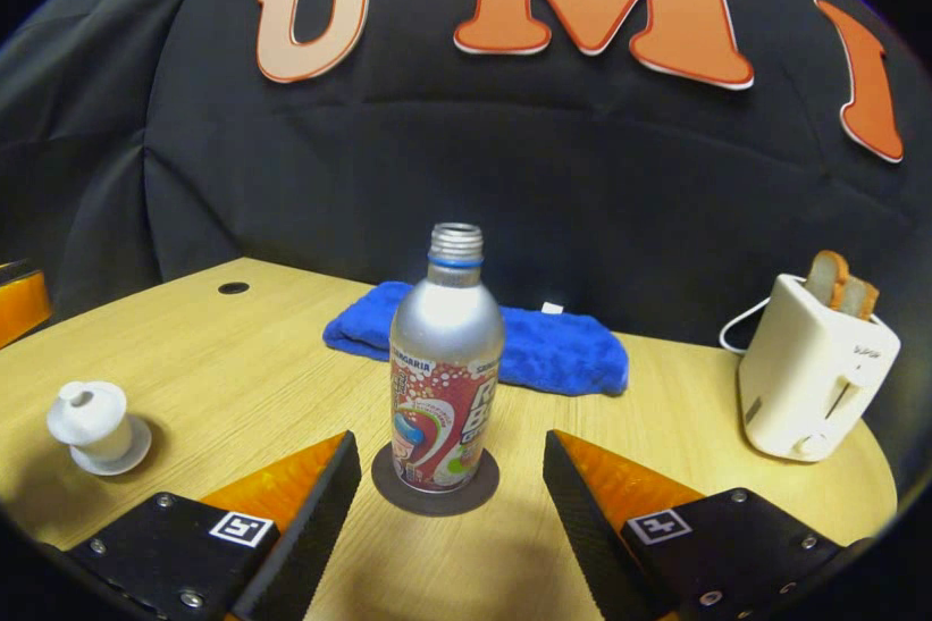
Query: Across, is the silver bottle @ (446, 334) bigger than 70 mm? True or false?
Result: false
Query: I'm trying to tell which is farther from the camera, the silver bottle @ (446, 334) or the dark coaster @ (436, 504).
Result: the dark coaster
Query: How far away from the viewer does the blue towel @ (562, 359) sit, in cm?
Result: about 35.0 cm
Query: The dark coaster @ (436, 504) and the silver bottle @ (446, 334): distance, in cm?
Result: about 14.5 cm
